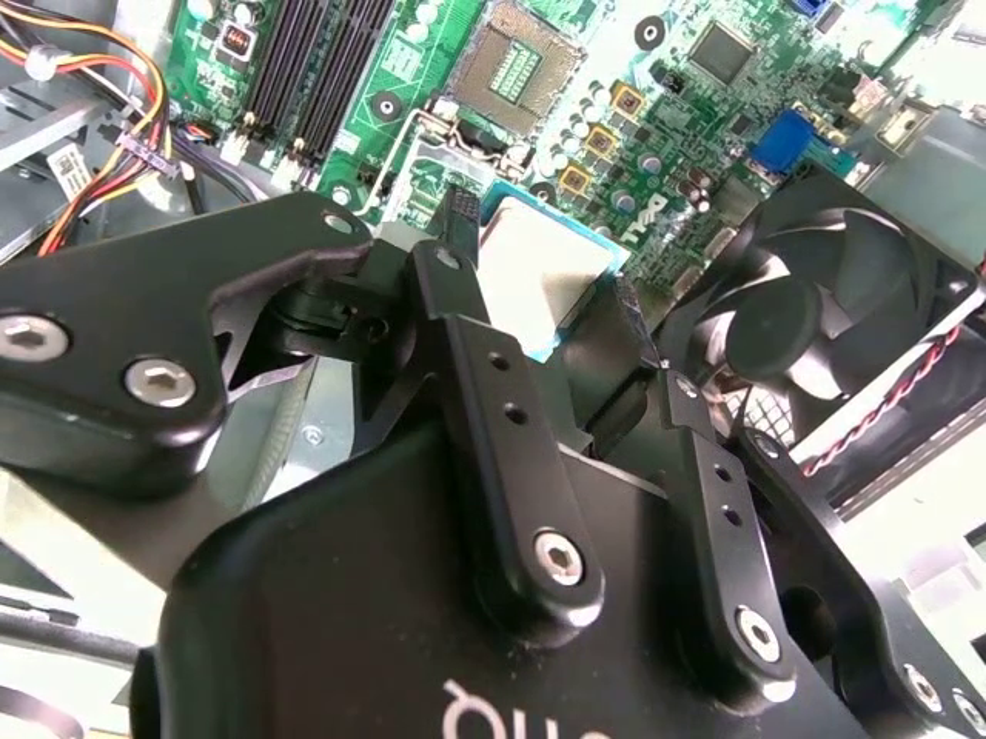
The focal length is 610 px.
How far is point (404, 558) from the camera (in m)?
0.07
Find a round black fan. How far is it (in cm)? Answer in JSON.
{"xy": [801, 324], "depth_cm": 18.4}
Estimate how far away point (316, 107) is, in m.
0.24
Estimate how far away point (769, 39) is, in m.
0.23
